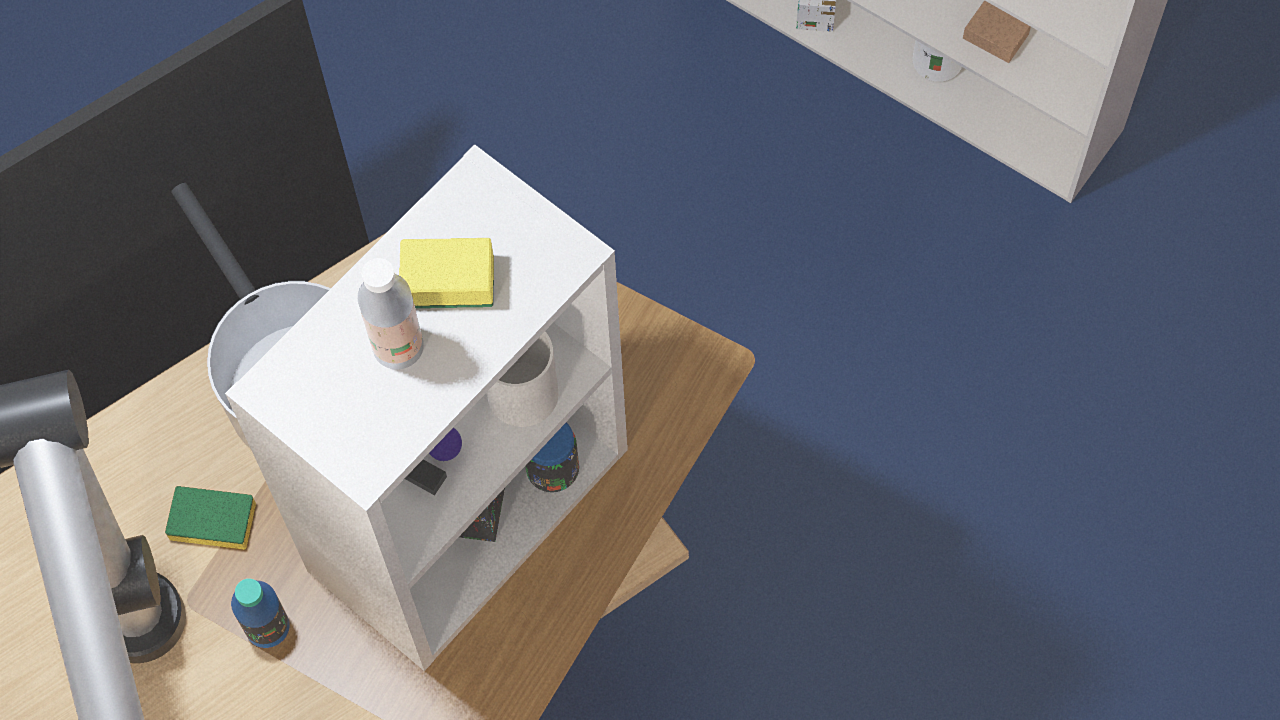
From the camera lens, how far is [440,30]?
399.4 cm

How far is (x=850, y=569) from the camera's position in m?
3.579

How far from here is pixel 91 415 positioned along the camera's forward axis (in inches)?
136.92

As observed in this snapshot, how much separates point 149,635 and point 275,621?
0.157 m

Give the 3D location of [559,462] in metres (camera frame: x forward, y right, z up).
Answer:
(2.729, -0.095, -0.121)

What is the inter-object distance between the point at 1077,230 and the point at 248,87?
145.8cm

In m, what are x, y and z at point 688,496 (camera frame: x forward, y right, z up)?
(3.633, 0.076, -0.214)

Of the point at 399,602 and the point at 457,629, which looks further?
the point at 457,629

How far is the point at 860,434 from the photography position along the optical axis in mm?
3670

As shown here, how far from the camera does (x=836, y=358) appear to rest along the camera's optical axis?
3.725m

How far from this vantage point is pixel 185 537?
2.793m

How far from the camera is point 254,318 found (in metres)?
2.864

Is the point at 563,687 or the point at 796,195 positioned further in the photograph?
the point at 796,195

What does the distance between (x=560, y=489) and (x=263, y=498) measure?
0.366 meters

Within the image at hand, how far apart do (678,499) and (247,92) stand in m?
0.995

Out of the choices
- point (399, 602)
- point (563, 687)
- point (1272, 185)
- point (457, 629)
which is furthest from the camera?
point (1272, 185)

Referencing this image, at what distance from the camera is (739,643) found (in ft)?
11.592
